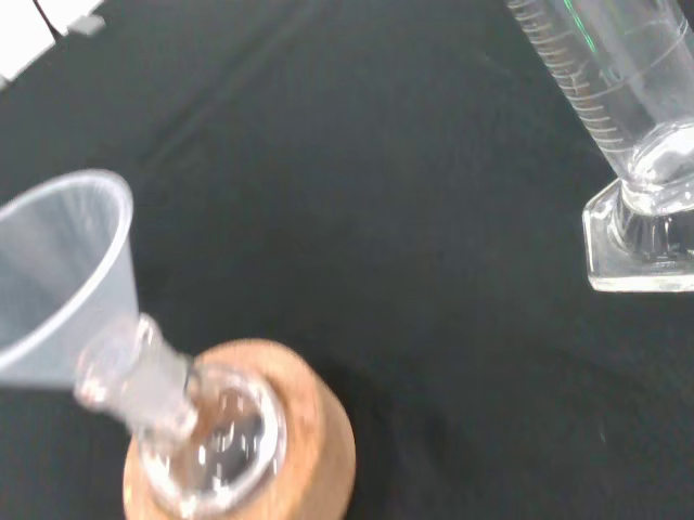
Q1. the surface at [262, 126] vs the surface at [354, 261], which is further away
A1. the surface at [262, 126]

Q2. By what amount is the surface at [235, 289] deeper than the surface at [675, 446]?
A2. 113 mm

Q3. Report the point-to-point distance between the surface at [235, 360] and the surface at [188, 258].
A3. 114 mm

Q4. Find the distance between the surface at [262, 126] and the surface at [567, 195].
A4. 191 mm

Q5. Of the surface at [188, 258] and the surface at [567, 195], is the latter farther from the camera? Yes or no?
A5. no

